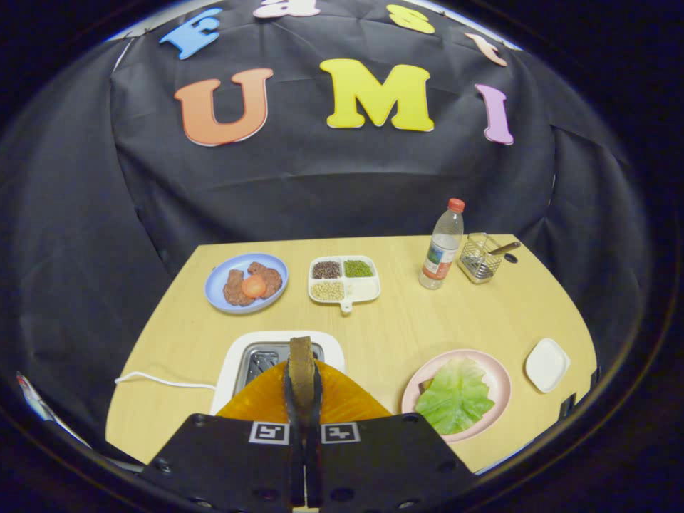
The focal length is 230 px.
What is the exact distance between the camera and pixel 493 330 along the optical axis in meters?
0.395

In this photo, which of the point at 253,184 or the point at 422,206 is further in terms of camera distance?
the point at 422,206

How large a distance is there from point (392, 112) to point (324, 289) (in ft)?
2.127

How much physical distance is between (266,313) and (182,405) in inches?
11.17

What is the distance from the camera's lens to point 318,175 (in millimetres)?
683

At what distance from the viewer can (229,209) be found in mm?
692

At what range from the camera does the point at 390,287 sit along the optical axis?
519 mm

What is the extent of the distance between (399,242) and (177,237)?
800mm

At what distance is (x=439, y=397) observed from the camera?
0.260 m

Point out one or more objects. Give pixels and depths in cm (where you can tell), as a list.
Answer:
- divided tray (345, 279): 51.0 cm
- bottle (442, 246): 44.3 cm
- blue plate (219, 281): 49.1 cm
- small white dish (546, 365)
- table (390, 328): 42.0 cm
- greens (454, 395): 25.8 cm

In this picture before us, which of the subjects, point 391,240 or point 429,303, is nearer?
point 429,303

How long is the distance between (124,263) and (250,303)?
58.6 cm

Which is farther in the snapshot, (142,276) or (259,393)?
(142,276)

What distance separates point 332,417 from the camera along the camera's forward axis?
0.073 metres

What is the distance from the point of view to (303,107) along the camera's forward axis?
1.761ft

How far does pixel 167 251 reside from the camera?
2.417 ft

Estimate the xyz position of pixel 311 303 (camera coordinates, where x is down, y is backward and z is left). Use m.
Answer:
(0.112, -0.470, 0.062)

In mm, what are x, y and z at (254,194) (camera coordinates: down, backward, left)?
(-233, -681, 279)
